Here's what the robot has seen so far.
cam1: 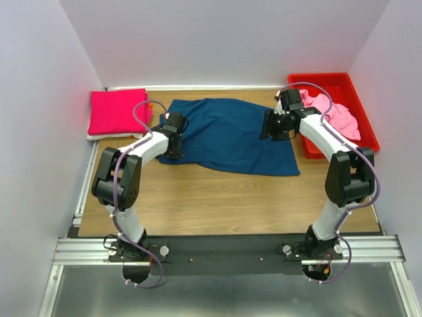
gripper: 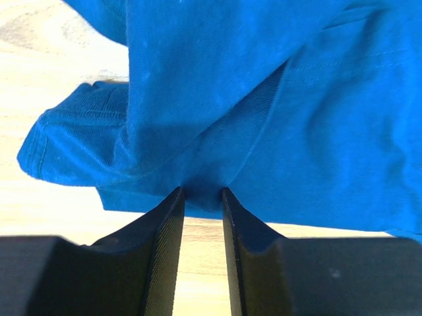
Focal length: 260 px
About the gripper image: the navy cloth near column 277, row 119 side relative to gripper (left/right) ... right
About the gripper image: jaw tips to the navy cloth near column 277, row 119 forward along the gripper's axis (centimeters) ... 2.5
